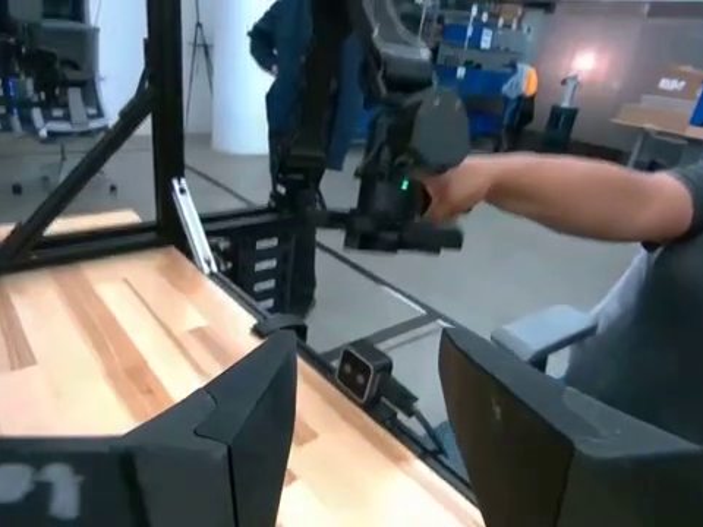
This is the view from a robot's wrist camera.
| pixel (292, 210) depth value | 87.8 cm. |
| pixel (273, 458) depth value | 7.8 cm. |
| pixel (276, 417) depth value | 7.9 cm. |
